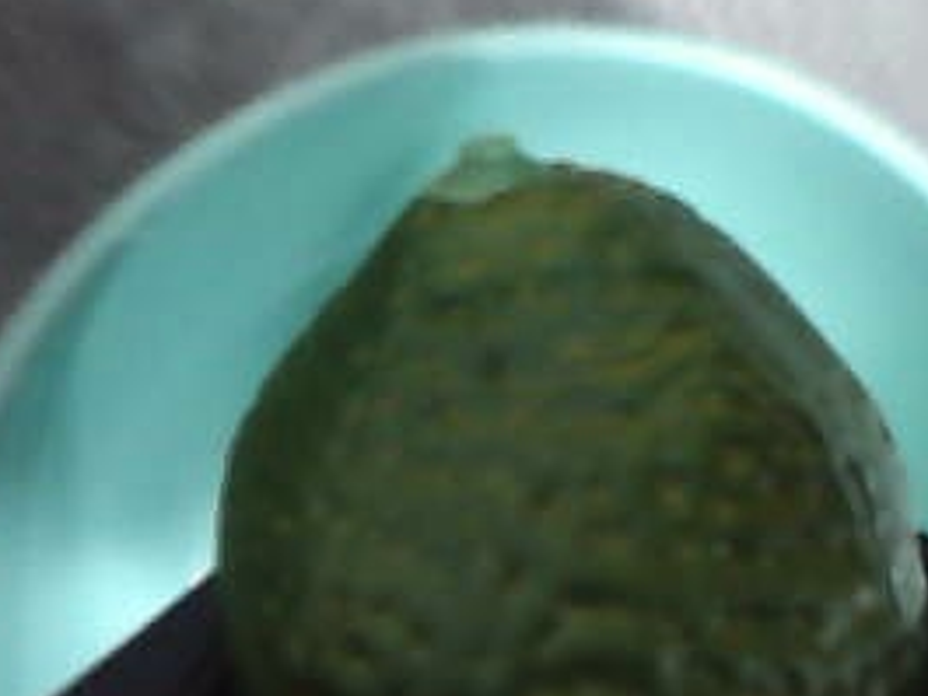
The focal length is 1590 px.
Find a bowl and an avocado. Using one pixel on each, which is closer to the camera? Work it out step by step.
Bowl: at (68, 491), depth ≈ 16.3 cm
Avocado: at (576, 603), depth ≈ 8.4 cm
Depths: 8.4 < 16.3
Closer: avocado
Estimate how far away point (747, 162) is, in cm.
17.5
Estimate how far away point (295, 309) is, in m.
0.188
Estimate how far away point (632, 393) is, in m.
0.092
